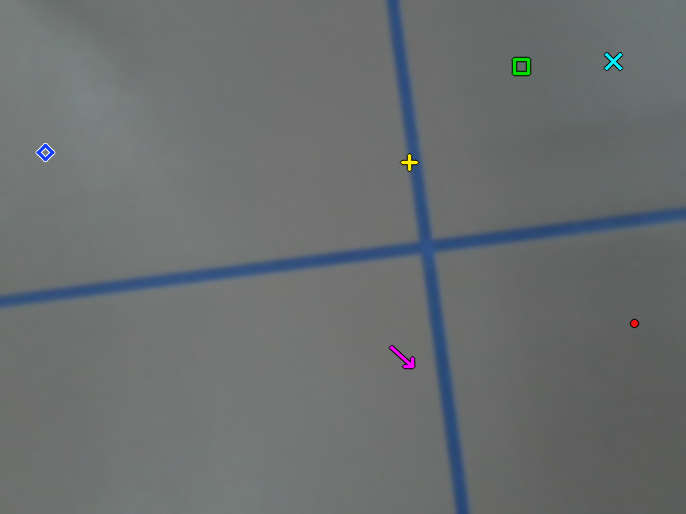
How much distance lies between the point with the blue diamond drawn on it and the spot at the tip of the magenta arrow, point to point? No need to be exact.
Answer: 37 cm
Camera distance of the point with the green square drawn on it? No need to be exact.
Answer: 40 cm
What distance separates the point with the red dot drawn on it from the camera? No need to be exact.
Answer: 38 cm
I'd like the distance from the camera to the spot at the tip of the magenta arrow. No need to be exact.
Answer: 40 cm
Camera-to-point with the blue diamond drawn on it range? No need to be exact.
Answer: 44 cm
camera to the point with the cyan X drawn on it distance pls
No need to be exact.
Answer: 40 cm
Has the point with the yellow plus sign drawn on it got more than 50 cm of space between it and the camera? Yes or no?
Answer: no
